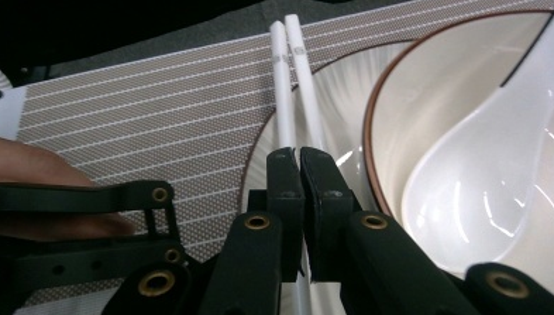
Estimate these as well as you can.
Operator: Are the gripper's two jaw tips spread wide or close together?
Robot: The two jaw tips are close together.
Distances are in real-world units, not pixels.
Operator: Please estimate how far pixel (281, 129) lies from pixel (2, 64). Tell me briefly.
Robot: Close to 1324 millimetres.
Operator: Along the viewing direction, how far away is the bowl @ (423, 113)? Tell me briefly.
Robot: 128 millimetres from the camera.
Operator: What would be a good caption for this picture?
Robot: A black gripper reaches over a place setting with white chopsticks, a plate, a bowl and a spoon on a striped placemat.
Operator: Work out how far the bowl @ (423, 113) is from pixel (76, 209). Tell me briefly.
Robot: Around 130 millimetres, point to point.
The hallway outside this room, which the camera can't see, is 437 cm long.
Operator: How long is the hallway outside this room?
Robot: 437 cm
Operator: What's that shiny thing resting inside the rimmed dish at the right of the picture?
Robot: A white spoon
